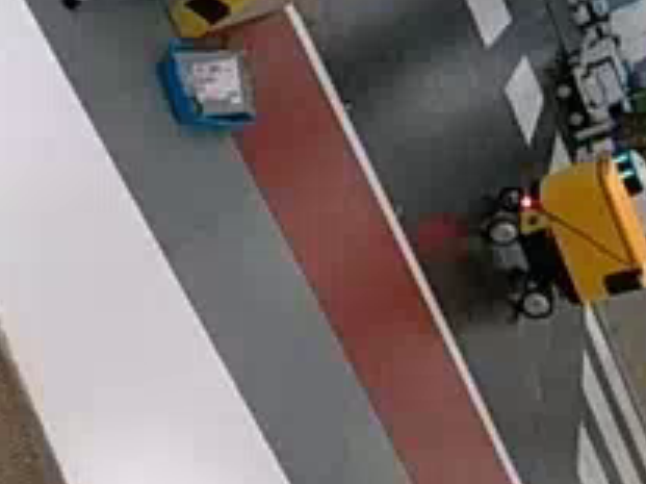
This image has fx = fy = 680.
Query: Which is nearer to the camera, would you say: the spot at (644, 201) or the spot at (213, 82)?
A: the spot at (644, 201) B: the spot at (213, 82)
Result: B
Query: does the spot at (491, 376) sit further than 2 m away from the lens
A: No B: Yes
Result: B
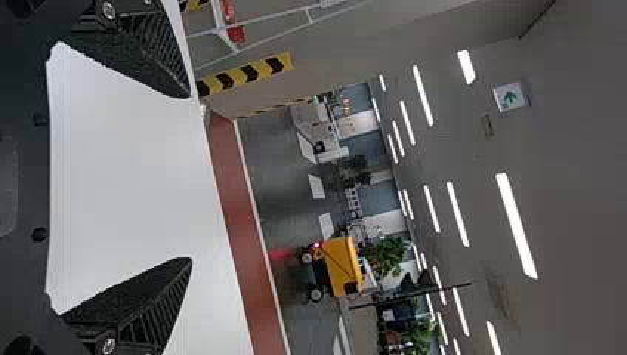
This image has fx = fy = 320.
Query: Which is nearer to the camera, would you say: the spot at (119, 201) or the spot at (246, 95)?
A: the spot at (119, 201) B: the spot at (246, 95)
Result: A
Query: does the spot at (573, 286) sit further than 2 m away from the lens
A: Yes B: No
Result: A
